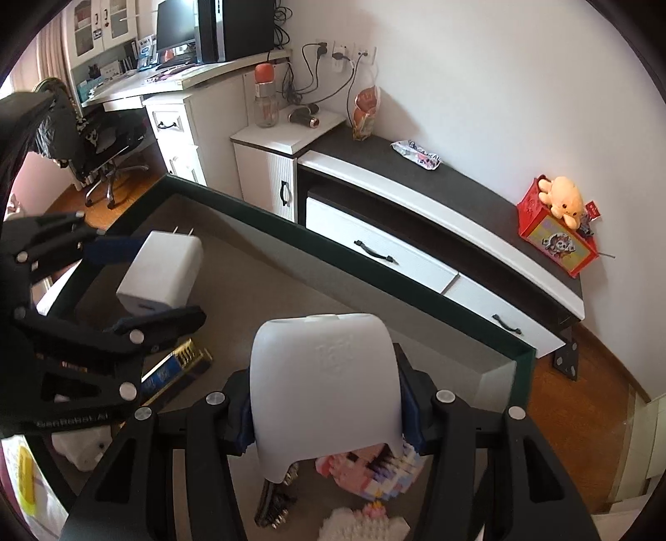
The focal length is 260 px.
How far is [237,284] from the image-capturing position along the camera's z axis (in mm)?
176

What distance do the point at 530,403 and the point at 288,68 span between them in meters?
1.812

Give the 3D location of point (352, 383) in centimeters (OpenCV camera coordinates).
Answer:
(0.8, 3.1, 7.6)

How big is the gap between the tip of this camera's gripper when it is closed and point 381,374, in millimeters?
54

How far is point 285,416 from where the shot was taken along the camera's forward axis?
0.233 ft

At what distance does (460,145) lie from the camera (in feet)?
2.546

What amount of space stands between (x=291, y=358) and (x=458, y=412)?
5.5 cm

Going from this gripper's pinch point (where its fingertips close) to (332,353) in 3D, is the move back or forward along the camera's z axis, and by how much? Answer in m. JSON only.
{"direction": "back", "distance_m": 0.050}

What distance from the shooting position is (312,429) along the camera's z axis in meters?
0.071

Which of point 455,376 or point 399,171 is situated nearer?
point 455,376

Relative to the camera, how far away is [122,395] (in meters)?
0.064

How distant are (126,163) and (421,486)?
2142mm

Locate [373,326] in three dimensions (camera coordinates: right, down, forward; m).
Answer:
(0.016, 0.014, 0.086)

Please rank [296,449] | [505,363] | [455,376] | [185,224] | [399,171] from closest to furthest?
[296,449], [505,363], [455,376], [185,224], [399,171]

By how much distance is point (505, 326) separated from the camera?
2.639ft

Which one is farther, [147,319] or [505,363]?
[505,363]

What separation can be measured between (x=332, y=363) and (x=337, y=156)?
0.865 m

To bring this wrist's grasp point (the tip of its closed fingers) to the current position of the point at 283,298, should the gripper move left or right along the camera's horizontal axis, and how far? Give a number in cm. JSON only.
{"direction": "left", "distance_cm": 3.2}

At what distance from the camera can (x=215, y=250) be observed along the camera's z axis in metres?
0.189

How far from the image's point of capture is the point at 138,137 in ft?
3.580

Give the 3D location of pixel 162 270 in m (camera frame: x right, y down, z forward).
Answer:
(-0.091, -0.008, 0.121)

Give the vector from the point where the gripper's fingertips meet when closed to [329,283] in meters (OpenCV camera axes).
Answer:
(0.000, -0.038, 0.032)

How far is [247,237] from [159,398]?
0.119m

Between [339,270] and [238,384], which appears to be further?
[339,270]

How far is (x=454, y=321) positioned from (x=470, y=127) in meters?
0.936

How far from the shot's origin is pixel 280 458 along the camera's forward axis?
0.069 m

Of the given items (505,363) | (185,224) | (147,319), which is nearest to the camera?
(147,319)
